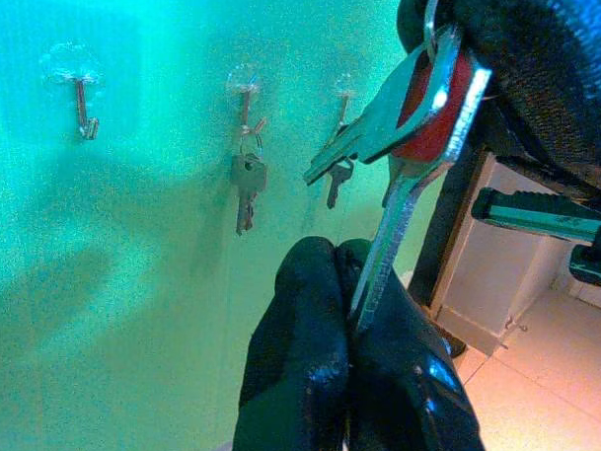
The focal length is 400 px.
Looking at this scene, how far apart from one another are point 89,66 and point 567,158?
6.97 inches

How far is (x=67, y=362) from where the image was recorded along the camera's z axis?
0.702 feet

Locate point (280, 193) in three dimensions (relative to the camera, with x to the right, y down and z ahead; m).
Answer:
(-0.014, -0.022, 0.284)

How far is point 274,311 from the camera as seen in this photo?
70mm

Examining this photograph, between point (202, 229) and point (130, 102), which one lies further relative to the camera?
point (202, 229)

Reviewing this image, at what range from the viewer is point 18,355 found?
0.19 metres

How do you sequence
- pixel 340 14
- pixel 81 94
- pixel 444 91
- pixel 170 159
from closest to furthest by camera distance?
1. pixel 444 91
2. pixel 81 94
3. pixel 170 159
4. pixel 340 14

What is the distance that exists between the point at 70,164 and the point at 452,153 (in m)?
0.17

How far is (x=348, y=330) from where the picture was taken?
6.6 centimetres

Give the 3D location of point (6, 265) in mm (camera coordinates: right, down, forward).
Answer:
(-129, 18, 174)

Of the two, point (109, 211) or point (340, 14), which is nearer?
point (109, 211)

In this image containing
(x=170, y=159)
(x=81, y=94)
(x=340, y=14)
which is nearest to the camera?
(x=81, y=94)

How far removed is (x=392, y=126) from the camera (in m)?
0.07

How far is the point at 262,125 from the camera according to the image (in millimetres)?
246

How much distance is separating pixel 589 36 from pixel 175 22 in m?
0.18

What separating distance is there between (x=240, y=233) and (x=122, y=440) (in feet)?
0.52

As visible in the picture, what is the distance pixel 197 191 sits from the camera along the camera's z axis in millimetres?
232

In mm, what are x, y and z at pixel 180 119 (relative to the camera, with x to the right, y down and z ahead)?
(-62, -55, 207)

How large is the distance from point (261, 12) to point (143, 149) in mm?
98

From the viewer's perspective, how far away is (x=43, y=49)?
6.09 inches

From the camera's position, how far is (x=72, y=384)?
221 millimetres

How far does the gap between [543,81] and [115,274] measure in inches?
8.34
